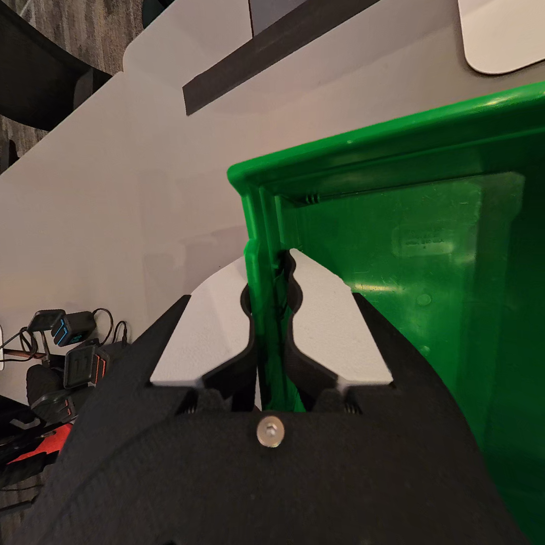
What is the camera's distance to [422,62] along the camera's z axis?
0.22 metres

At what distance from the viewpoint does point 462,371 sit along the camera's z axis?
17.6 centimetres

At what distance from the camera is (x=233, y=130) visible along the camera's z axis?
1.040 ft

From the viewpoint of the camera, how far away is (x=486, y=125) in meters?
0.08

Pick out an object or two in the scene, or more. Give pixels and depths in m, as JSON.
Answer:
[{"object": "green box", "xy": [413, 265], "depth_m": 0.170}, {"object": "white table", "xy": [118, 206], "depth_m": 0.456}, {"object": "dark strip", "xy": [265, 59], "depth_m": 0.290}]

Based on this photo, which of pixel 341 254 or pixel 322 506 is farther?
pixel 341 254

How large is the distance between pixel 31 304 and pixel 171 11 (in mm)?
826

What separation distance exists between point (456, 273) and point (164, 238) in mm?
397

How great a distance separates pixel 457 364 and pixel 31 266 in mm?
983

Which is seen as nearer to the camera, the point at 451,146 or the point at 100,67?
the point at 451,146

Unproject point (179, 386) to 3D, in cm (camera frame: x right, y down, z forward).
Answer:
(-2.5, 3.1, 6.2)

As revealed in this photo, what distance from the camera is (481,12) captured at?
0.19 metres

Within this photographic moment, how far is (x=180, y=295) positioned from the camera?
0.38 m

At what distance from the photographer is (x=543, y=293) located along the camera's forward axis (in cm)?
14.7

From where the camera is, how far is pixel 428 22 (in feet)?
0.70

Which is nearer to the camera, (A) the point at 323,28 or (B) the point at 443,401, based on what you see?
(B) the point at 443,401

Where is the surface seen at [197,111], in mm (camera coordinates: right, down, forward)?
(-113, -244, 345)

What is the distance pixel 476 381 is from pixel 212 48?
0.49 metres
